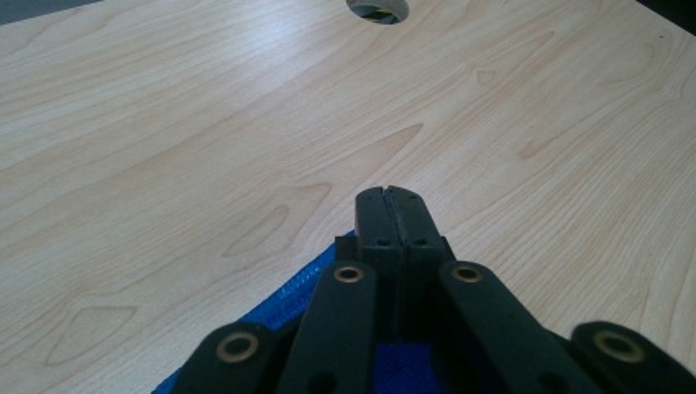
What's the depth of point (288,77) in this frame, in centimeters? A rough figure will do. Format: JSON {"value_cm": 21}
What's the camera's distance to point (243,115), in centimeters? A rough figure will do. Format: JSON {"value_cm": 19}
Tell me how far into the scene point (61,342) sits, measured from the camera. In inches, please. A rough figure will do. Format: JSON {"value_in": 5}
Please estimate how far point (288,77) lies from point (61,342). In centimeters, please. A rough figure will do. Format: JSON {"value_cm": 17}
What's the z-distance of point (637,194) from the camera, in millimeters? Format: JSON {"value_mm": 215}
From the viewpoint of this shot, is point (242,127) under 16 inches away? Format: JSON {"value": true}
